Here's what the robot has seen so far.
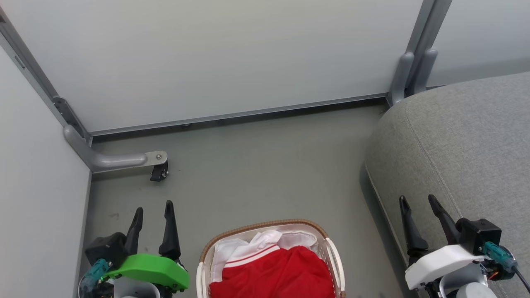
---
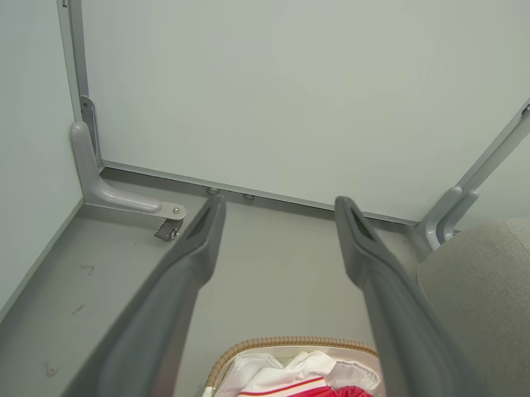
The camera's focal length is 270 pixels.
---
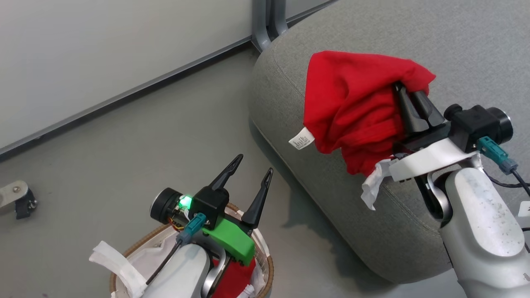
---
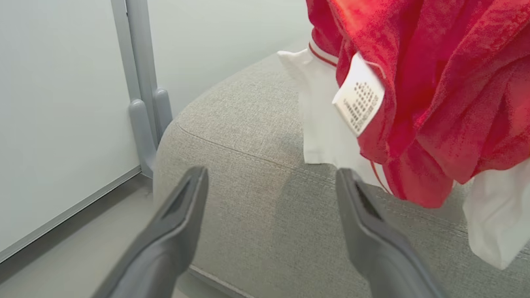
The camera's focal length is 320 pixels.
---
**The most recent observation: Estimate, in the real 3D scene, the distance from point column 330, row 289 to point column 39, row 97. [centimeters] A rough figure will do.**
My estimate is 52 cm.

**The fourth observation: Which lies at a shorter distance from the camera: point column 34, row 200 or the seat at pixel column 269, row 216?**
The closer one is the seat at pixel column 269, row 216.

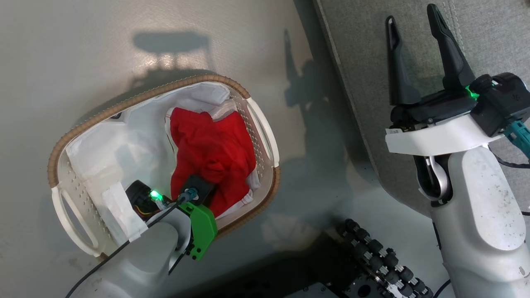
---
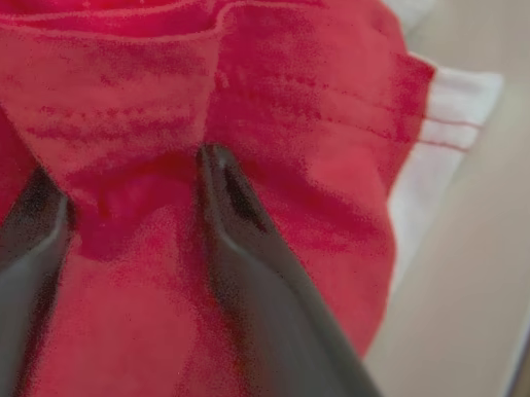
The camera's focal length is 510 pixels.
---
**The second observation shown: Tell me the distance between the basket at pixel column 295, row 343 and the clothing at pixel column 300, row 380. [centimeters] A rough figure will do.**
It's about 6 cm.

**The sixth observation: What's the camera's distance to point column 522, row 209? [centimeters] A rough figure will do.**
Roughly 11 cm.

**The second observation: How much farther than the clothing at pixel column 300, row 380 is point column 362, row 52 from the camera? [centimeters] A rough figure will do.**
11 cm more distance.

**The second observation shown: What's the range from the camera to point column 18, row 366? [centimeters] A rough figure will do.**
41 cm, roughly.

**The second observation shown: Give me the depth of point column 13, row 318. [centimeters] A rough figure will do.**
About 45 cm from the camera.

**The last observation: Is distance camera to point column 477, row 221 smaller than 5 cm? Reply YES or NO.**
NO.

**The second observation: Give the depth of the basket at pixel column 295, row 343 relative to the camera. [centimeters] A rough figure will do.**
About 40 cm.

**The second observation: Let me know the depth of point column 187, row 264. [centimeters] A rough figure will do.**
I'd say 8 cm.

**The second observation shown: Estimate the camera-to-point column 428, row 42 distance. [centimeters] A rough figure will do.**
I'd estimate 50 cm.

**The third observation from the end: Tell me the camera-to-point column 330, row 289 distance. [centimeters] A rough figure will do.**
The camera is 35 cm from point column 330, row 289.

